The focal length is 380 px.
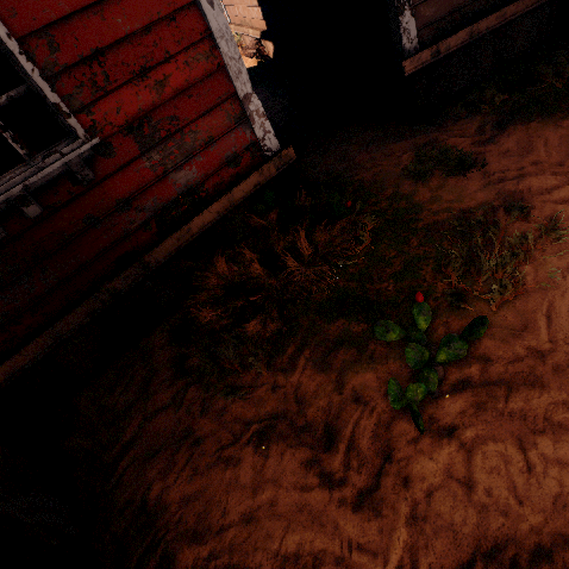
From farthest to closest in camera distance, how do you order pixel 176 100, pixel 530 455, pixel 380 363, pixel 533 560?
pixel 176 100 → pixel 380 363 → pixel 530 455 → pixel 533 560

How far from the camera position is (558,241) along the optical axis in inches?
99.9

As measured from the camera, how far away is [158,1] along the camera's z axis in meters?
2.68

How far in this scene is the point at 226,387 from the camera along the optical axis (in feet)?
9.01

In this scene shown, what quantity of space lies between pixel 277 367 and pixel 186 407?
0.73 m

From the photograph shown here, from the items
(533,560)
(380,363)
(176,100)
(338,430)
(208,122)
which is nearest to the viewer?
(533,560)

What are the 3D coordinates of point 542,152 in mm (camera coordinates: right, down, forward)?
(2291, -1167, 3225)

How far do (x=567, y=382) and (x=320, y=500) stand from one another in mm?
1469

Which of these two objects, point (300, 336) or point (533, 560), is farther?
point (300, 336)

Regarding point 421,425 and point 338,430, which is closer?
point 421,425

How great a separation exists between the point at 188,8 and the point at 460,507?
140 inches

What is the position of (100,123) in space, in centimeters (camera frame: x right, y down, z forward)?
(-124, -110, 272)

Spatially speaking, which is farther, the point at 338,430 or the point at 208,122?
the point at 208,122

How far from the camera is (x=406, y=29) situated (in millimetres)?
3721

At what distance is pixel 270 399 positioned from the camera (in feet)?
8.44

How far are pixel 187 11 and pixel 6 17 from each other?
3.61 feet

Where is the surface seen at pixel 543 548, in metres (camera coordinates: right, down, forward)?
(1.15, 1.17, 1.58)

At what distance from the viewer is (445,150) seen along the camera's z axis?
3.64 m

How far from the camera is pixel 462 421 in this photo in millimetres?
2009

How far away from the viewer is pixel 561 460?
174 centimetres

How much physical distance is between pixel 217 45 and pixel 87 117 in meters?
1.11

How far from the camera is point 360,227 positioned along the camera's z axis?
11.1 ft

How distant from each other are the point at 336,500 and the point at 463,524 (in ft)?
2.08
